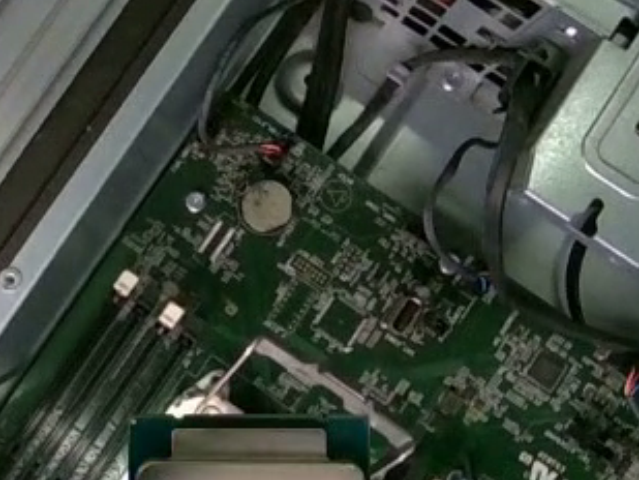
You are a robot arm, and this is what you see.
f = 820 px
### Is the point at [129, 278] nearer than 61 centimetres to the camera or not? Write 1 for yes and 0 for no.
1

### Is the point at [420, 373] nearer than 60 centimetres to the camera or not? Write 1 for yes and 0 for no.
1

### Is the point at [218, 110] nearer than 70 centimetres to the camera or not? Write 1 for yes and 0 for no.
1

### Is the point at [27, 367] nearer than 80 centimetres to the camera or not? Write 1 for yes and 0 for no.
1

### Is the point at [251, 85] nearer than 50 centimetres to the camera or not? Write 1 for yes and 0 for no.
1

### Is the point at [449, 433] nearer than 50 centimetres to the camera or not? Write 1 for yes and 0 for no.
1

